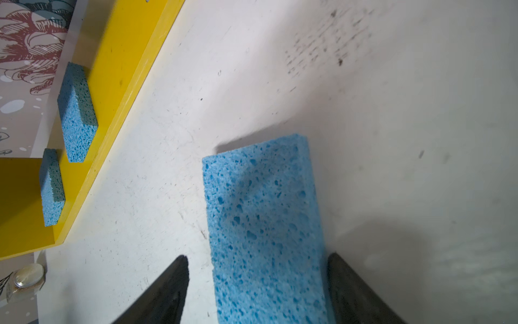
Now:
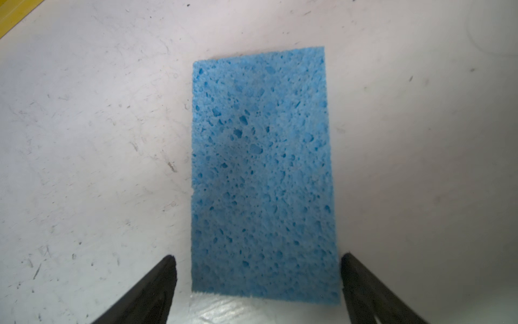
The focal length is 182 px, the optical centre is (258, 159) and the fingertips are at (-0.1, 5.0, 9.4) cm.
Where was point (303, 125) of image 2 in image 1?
[286, 215]
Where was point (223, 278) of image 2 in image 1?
out of view
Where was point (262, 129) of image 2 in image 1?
[253, 217]
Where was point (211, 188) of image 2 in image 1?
[224, 265]
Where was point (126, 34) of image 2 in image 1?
[169, 128]
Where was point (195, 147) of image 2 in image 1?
[210, 230]
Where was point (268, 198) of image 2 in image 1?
[265, 282]
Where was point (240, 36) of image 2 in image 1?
[239, 121]
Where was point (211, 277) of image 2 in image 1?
out of view
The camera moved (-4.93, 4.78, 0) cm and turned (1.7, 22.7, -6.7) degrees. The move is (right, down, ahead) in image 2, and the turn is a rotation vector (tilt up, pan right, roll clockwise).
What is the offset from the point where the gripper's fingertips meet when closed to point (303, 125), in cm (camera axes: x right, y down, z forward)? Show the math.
Match in image 1: (286, 215)
Lens distortion: small
Without the rotation = (286, 215) rotated by (-1.7, -22.7, 6.7) degrees = (205, 221)
Parallax in x = 205 - 303 = -98 px
Pixels from centre = 205 - 258 = -53 px
Depth = (focal length * move right - pixels from centre * move ahead) / parallax = (182 * (-4.93) - (-53) * 0) / (-98) = (-897.26 - 0) / (-98) = -897.26 / (-98) = 9.2 cm
Right of the camera = (x - centre x) * depth / focal length = (303 - 258) * 9.2 / 182 = 2.3 cm
Down from the camera = (y - centre y) * depth / focal length = (125 - 159) * 9.2 / 182 = -1.7 cm
Offset = (right, down, depth) - fingertips = (2.3, -1.7, 9.2) - (-0.1, 5.0, 9.4) = (2.4, -6.7, -0.2) cm
Between the fingers? no
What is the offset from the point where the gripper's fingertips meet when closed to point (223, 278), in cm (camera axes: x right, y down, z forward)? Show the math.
Match in image 1: out of view, so can't triangulate
Depth ≈ 9.2 cm
Right of the camera ≈ -1.8 cm
Down from the camera ≈ 5.6 cm
Offset = (right, down, depth) - fingertips = (-1.8, 5.6, 9.2) - (-0.1, 5.0, 9.4) = (-1.7, 0.6, -0.2) cm
Between the fingers? yes
